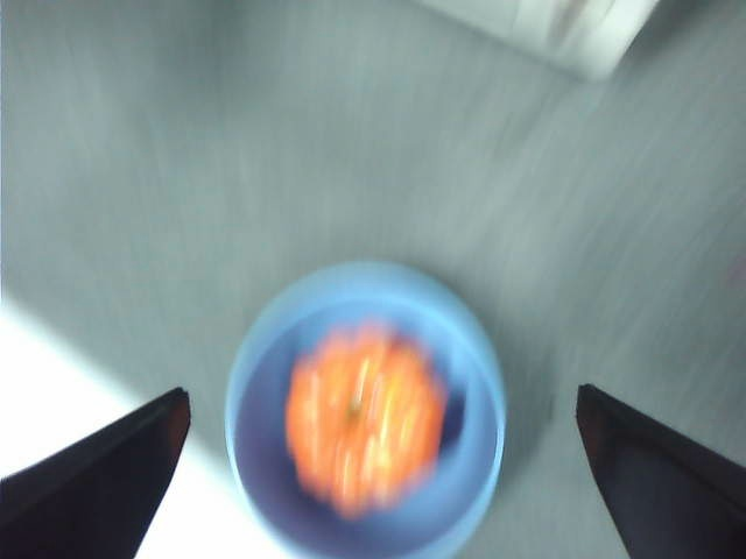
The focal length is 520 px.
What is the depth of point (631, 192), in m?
0.315
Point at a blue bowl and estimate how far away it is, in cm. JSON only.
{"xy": [436, 518], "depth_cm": 26.3}
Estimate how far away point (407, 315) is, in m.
0.295
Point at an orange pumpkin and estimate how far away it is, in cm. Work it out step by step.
Pixel: (366, 401)
Endpoints: (298, 477), (426, 359)
Size in pixels = sqrt((426 - 298)^2 + (477 - 359)^2) = 174 px
Physical size: about 8.8 cm
Distance = focal length * physical size / size in pixels = 520 * 8.8 / 174 = 26.3 cm
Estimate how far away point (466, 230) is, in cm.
32.3
